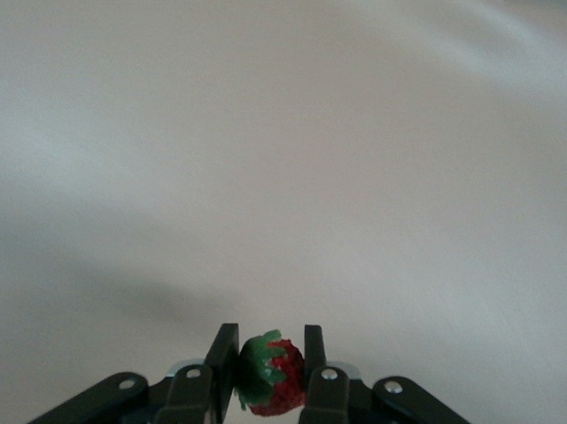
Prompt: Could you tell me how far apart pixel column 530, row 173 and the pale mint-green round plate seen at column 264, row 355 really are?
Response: I don't see a pale mint-green round plate.

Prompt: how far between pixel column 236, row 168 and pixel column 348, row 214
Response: roughly 9.2 cm

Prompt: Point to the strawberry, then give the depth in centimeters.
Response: column 273, row 377, 13.1 cm

